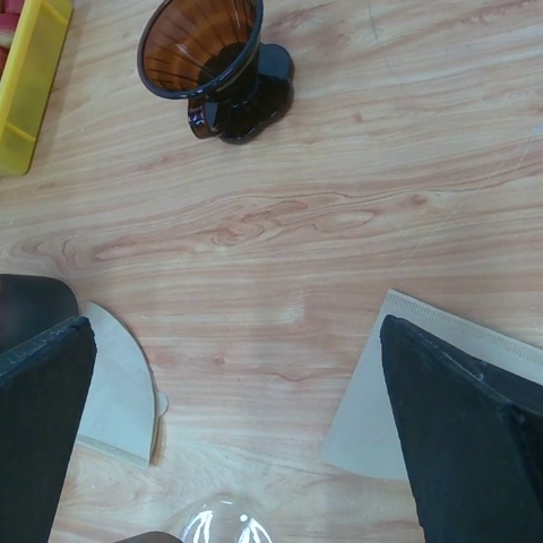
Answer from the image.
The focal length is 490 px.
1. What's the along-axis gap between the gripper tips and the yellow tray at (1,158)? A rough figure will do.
roughly 32 centimeters
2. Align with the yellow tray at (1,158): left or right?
left
